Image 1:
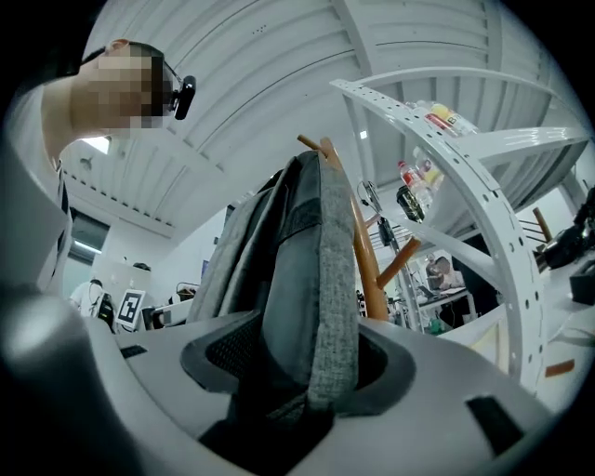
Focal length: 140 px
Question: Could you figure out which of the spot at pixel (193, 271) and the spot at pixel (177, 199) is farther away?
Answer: spot at pixel (193, 271)

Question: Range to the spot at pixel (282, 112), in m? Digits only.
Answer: 1.07

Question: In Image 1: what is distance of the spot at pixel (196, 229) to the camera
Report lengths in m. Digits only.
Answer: 2.19

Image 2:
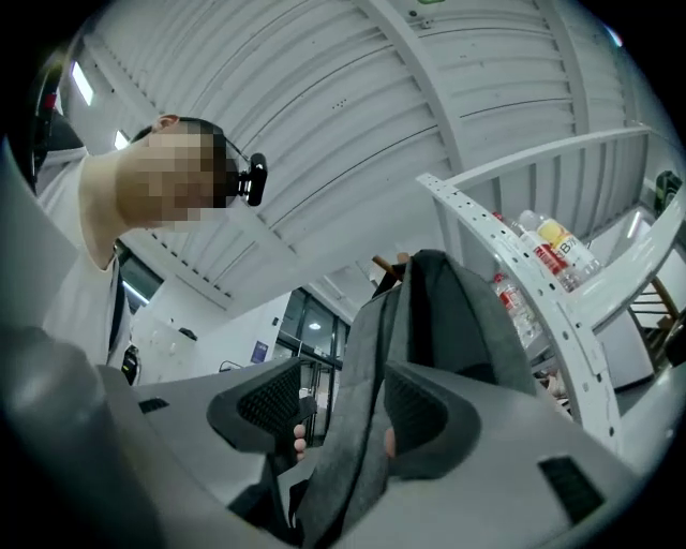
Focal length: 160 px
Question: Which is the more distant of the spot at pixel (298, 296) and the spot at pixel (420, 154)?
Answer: spot at pixel (298, 296)

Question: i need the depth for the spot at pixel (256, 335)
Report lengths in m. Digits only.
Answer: 2.93

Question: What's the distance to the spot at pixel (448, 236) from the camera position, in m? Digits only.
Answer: 0.55

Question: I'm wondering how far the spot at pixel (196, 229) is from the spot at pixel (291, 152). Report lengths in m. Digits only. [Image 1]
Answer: 2.04

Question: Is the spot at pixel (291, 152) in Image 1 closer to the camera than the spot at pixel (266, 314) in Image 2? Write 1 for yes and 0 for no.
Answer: 1

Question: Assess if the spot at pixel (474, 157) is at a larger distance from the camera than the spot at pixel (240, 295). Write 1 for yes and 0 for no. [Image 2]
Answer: 0

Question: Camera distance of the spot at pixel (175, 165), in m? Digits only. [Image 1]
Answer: 1.31

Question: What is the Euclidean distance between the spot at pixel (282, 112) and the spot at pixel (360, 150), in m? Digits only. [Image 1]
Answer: 1.03

